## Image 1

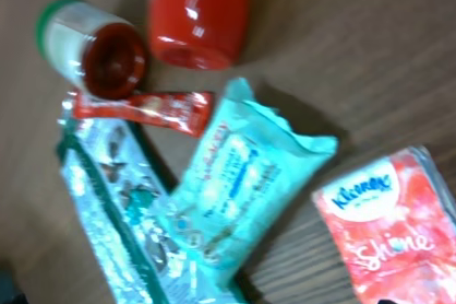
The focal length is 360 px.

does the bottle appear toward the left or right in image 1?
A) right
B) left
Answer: B
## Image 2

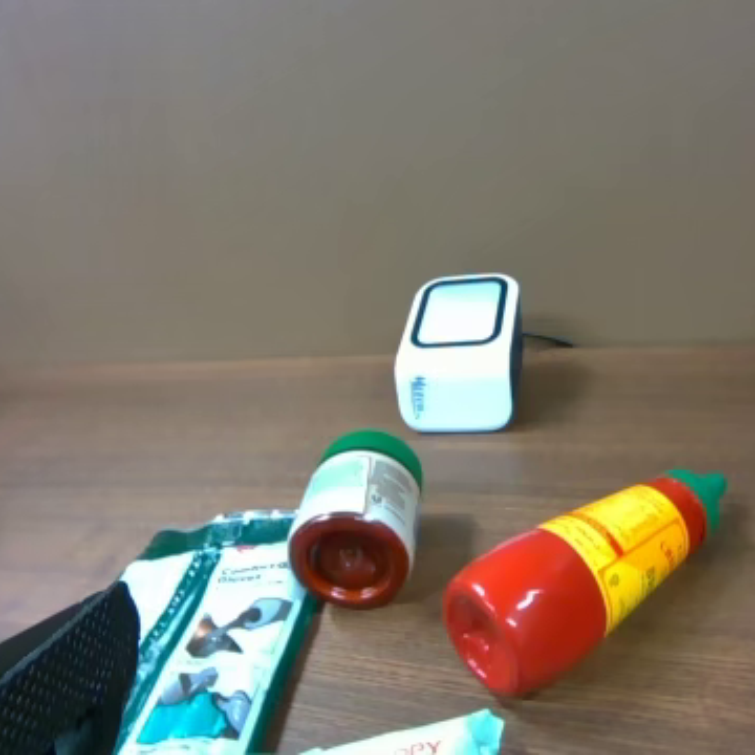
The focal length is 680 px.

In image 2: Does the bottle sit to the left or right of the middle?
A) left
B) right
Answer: B
